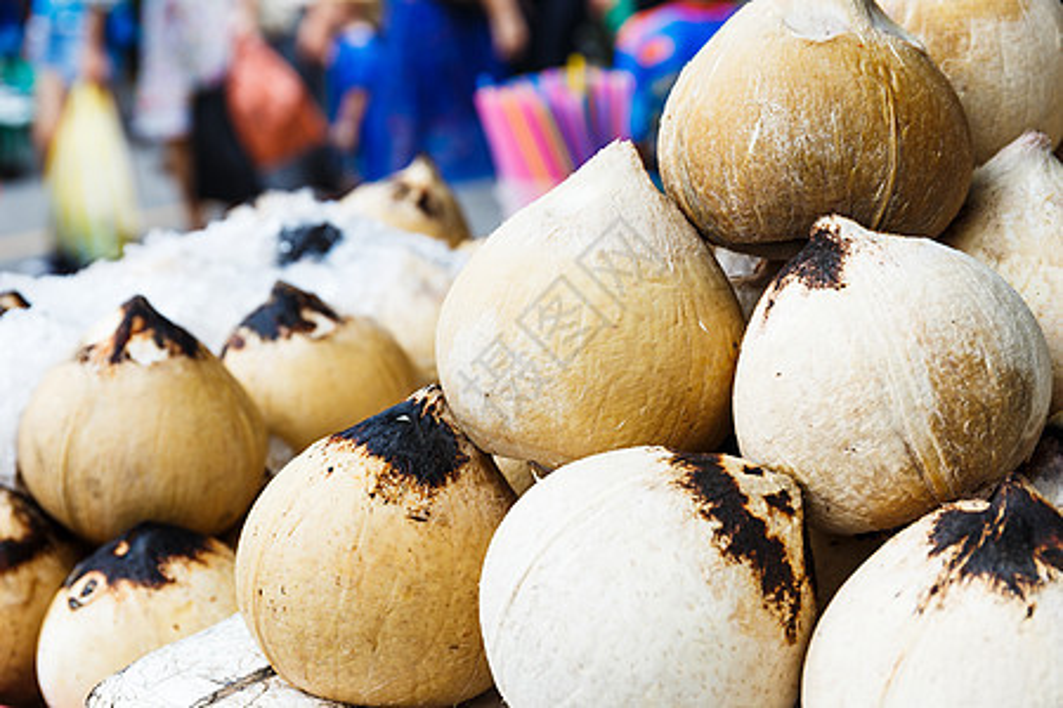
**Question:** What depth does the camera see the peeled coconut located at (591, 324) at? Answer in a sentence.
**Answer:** From the viewpoint of this photo, the peeled coconut located at (591, 324) is 650 mm away.

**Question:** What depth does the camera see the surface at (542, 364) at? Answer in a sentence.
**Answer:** From the viewpoint of this photo, the surface at (542, 364) is 653 mm away.

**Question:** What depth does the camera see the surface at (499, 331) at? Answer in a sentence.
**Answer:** From the viewpoint of this photo, the surface at (499, 331) is 660 mm away.

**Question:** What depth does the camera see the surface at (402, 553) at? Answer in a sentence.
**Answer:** From the viewpoint of this photo, the surface at (402, 553) is 662 mm away.

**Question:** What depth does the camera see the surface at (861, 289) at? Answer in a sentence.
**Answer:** From the viewpoint of this photo, the surface at (861, 289) is 610 mm away.

